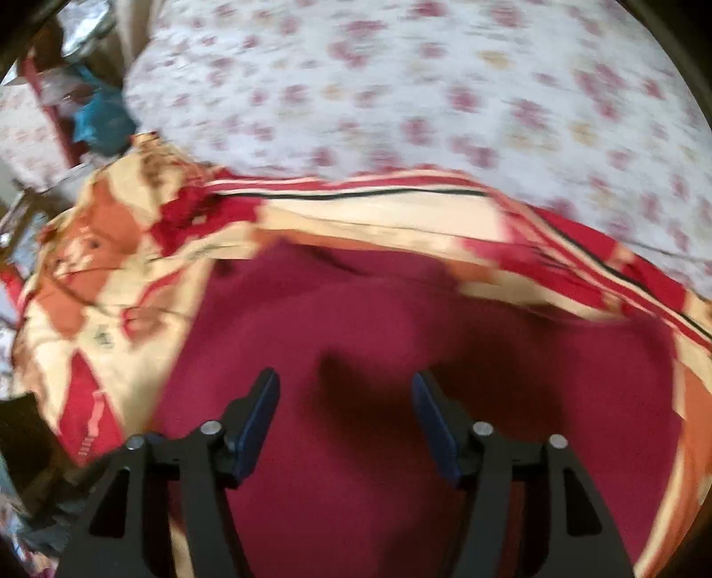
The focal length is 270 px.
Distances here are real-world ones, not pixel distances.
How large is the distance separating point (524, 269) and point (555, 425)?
136mm

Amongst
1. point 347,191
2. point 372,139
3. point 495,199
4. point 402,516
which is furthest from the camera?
point 347,191

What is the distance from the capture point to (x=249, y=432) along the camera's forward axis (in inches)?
3.12

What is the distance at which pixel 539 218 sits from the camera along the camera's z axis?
7.52 inches

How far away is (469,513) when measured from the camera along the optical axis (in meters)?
0.045

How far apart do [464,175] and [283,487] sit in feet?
0.909

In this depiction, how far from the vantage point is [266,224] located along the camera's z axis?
11.88 inches

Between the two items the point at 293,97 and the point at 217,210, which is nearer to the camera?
the point at 293,97

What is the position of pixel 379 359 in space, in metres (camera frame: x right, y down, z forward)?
(0.020, 0.031, 0.151)

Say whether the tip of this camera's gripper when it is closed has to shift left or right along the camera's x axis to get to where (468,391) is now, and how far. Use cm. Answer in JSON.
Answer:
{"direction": "right", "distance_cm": 6.7}

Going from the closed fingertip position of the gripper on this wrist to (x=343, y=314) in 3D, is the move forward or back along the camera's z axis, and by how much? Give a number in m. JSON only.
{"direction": "forward", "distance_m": 0.041}

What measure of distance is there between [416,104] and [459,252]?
14.9 cm

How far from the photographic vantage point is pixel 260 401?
0.095m

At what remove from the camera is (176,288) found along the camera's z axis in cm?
26.8

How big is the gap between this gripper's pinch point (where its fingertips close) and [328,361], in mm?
28

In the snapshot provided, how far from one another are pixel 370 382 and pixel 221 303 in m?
0.124

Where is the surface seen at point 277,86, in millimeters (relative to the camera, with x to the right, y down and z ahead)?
(-84, -272, 254)

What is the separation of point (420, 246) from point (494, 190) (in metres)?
0.090

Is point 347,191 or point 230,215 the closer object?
point 347,191

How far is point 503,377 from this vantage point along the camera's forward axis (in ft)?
0.432

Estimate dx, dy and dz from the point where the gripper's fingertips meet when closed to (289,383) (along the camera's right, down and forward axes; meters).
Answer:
(-0.033, 0.010, 0.022)

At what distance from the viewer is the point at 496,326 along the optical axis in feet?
0.484

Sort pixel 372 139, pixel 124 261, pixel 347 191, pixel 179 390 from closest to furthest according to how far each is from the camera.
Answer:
pixel 179 390
pixel 372 139
pixel 347 191
pixel 124 261

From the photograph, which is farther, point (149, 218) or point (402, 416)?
point (149, 218)

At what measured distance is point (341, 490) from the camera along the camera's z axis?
114 mm

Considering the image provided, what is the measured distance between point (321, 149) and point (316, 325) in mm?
216

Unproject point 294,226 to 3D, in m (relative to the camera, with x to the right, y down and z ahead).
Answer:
(-0.055, -0.086, 0.289)
